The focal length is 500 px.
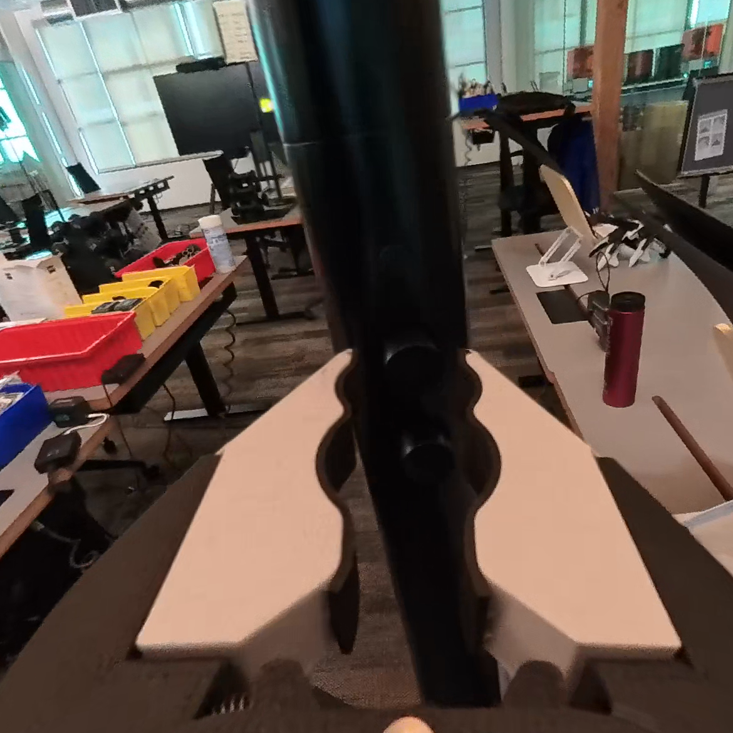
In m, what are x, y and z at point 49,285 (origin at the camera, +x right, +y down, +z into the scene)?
(-1.035, -0.257, 1.802)

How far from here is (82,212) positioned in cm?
537.0

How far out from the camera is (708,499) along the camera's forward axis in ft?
2.318

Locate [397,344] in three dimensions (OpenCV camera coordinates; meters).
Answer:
(0.010, -0.006, 0.152)

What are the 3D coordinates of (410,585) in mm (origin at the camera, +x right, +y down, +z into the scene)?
(21, 100, 220)

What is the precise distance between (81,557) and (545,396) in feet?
6.229

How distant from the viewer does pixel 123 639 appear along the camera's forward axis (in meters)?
0.064

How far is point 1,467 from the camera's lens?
1176 millimetres

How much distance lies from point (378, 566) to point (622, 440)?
3.345 ft

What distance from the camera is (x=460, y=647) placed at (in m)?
0.231

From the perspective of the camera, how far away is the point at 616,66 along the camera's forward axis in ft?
12.339

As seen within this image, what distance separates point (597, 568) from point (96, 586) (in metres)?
0.070

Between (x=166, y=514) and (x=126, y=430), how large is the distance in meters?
2.922

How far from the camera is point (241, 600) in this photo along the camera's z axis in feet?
0.221

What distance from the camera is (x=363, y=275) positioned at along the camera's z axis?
15.2 cm

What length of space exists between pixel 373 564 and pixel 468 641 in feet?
4.946

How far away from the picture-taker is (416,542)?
204 millimetres
